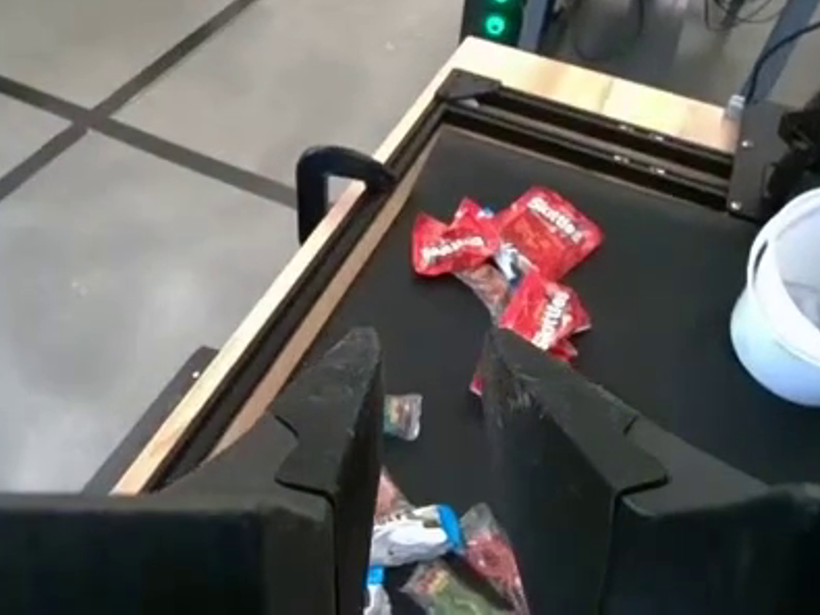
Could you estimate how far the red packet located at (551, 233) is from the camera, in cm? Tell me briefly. About 61.8 cm.
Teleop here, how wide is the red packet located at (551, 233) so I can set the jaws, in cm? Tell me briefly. About 7.9 cm, judging by the image.
